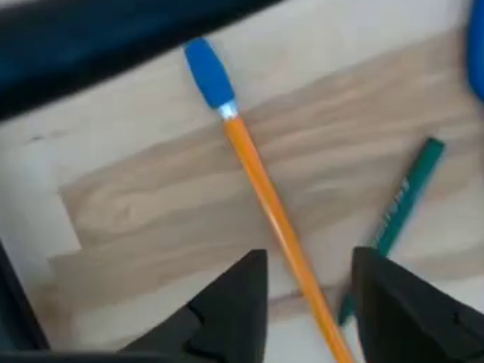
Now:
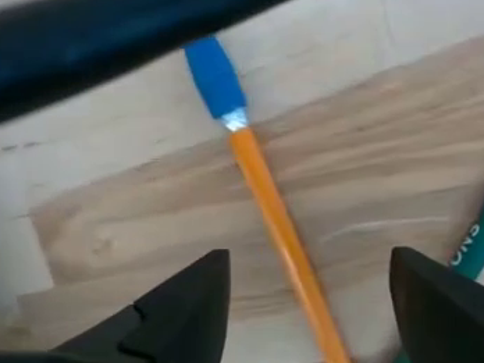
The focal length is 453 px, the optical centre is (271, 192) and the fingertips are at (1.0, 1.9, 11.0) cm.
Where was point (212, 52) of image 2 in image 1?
[205, 52]
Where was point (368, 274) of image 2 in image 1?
[330, 221]
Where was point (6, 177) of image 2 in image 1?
[35, 162]
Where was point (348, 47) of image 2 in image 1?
[309, 52]
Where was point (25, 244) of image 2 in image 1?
[56, 216]
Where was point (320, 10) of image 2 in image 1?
[287, 23]
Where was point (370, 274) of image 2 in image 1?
[331, 221]
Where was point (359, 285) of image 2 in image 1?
[323, 229]
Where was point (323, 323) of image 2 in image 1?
[298, 260]
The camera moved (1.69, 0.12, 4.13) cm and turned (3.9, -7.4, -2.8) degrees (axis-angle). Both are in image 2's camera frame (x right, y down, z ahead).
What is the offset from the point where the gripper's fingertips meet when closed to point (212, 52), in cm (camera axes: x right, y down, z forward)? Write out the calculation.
Same point in image 1: (205, 52)
Lens distortion: small
With the camera's turn undone = (205, 52) rotated by (-3.9, 7.4, 2.8) degrees = (271, 85)
Shift in x = 271 - 212 = 59 px
Pixels from centre = 271 - 271 = 0 px
Depth = (focal length * move right - pixels from centre * move ahead) / shift = (453 * 1.69 - 0 * 4.13) / 59 = (765.57 - 0) / 59 = 765.57 / 59 = 13.0 cm
Right of the camera = (x - centre x) * depth / focal length = (212 - 271) * 13.0 / 453 = -1.7 cm
Down from the camera = (y - centre y) * depth / focal length = (52 - 192) * 13.0 / 453 = -4.0 cm
From the fingertips = (right, down, depth) - fingertips = (-1.7, -4.0, 13.0) - (1.0, 1.9, 11.0) = (-2.7, -5.9, 2.0) cm
Would the fingertips close on that exact spot? no
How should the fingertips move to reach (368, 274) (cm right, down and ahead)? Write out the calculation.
Same point in image 1: (330, 221)
Lens distortion: small
With the camera's turn undone = (330, 221) rotated by (-3.9, 7.4, 2.8) degrees = (389, 258)
Shift in x = 389 - 368 = 21 px
Pixels from centre = 389 - 271 = 118 px
Depth = (focal length * move right - pixels from centre * move ahead) / shift = (453 * 1.69 - 118 * 4.13) / 21 = (765.57 - 487.34) / 21 = 278.23 / 21 = 13.2 cm
Right of the camera = (x - centre x) * depth / focal length = (368 - 271) * 13.2 / 453 = 2.8 cm
Down from the camera = (y - centre y) * depth / focal length = (274 - 192) * 13.2 / 453 = 2.4 cm
From the fingertips = (right, down, depth) - fingertips = (2.8, 2.4, 13.2) - (1.0, 1.9, 11.0) = (1.8, 0.5, 2.2) cm
Would the fingertips close on that exact spot? no
